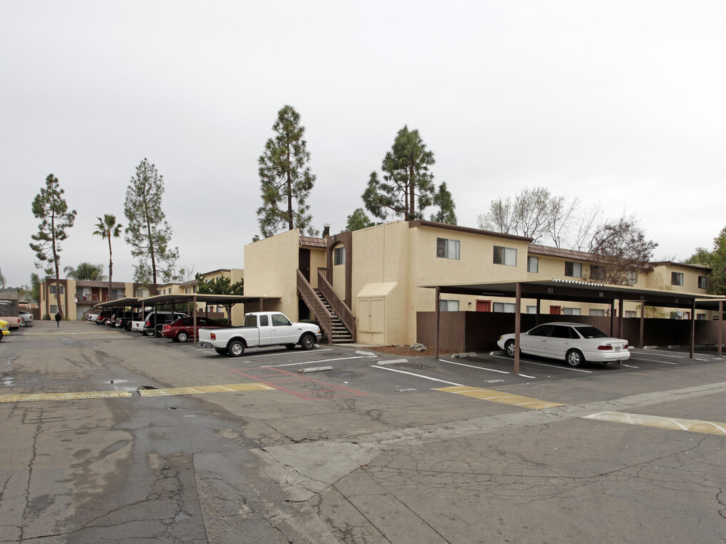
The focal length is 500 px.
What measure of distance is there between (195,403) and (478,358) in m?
11.9

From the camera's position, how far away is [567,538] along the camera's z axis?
430 centimetres

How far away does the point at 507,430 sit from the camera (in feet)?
28.1

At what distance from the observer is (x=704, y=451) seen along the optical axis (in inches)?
277

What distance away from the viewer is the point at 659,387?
548 inches

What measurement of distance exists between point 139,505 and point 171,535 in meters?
0.84

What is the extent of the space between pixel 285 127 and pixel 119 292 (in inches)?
2035

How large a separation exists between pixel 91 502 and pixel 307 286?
2294cm

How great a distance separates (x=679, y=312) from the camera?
133 ft

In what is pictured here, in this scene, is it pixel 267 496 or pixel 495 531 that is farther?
pixel 267 496

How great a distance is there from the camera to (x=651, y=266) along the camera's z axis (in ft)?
127

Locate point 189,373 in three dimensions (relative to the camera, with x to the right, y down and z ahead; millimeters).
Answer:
(-5567, 3272, 16063)

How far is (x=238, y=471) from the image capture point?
20.0 feet

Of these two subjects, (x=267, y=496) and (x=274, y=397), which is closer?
(x=267, y=496)

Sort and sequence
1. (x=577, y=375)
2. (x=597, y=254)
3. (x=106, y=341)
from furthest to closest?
1. (x=597, y=254)
2. (x=106, y=341)
3. (x=577, y=375)

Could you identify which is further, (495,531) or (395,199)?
(395,199)

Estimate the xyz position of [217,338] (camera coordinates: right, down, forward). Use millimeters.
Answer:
(-5870, 2681, 20082)

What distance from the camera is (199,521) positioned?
4.56m

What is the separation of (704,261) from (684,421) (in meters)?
43.5

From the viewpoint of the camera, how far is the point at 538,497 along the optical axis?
208 inches

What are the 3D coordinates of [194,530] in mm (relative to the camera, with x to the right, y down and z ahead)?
(-1478, 2270, 4372)

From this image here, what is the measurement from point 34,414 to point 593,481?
9.25 m

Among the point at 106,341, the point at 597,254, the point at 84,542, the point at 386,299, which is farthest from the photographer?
the point at 597,254
